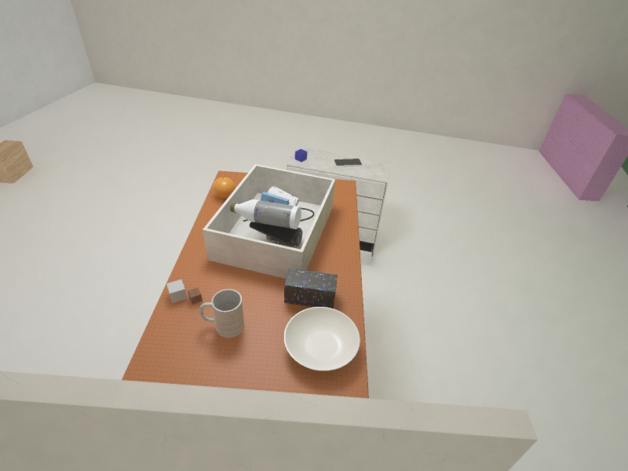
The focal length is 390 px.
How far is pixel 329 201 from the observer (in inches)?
53.16

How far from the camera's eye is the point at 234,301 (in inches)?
39.77

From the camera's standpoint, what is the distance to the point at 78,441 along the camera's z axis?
11.83 inches

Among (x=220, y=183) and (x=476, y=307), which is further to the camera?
(x=476, y=307)

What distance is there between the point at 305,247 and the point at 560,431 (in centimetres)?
151.9

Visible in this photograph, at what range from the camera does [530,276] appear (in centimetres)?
248.0

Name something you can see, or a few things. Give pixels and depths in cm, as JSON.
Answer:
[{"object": "bottle", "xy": [268, 213], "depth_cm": 117.0}, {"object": "box", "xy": [310, 288], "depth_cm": 104.2}, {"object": "block", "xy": [195, 295], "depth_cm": 106.0}, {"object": "mug", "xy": [226, 319], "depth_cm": 95.0}]

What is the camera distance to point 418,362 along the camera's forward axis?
77.27 inches

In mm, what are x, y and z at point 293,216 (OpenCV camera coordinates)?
(-61, -56, 1155)

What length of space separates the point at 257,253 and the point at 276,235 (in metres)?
0.11

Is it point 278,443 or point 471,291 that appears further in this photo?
point 471,291

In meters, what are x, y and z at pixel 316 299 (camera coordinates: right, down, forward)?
(0.007, 0.173, 1.065)

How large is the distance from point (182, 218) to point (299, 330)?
198.1 centimetres

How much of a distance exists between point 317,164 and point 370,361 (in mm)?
1126

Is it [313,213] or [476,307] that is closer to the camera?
[313,213]

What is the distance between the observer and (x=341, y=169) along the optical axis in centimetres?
226.3

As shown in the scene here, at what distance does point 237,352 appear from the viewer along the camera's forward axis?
964mm

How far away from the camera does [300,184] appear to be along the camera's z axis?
1421 mm
